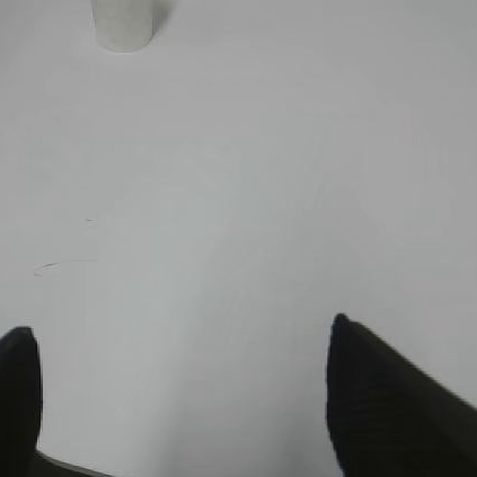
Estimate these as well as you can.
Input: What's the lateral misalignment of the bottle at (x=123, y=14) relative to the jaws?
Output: Left 45 millimetres.
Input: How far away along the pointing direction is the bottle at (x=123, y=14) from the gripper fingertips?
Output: 430 millimetres.
